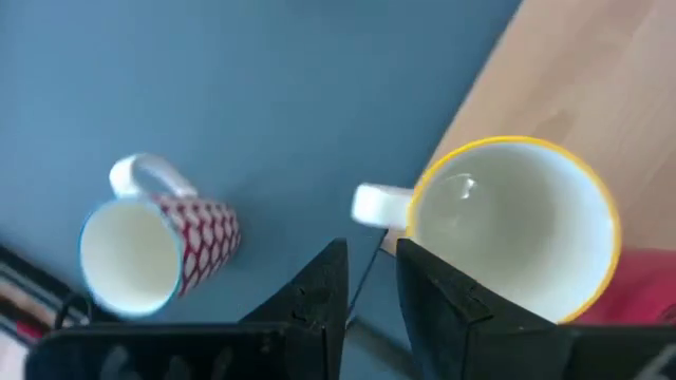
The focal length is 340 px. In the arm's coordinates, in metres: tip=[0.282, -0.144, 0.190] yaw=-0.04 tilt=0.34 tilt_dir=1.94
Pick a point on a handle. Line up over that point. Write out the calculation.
Handle: pixel (151, 164)
Where the gripper would land: (384, 206)
Gap right in the image ≈ -0.182 m
Gap up in the image ≈ 0.037 m
Image right, in the arm's axes = (cos(yaw), sin(yaw)) = (cos(-0.04), sin(-0.04)) = (0.999, -0.040)
Image up, in the arm's axes = (-sin(yaw), cos(yaw)) = (0.040, 0.999)
Move = gap right * image right + gap up * image up = -0.182 * (0.999, -0.040) + 0.037 * (0.040, 0.999) = (-0.180, 0.044) m
Goal = tip + move = (0.282, -0.144) + (-0.180, 0.044) = (0.102, -0.100) m
Distance to move = sqrt((-0.180)^2 + 0.044^2) = 0.185 m
Lined up before the move (within 0.02 m)? 0.185 >= 0.02, so no
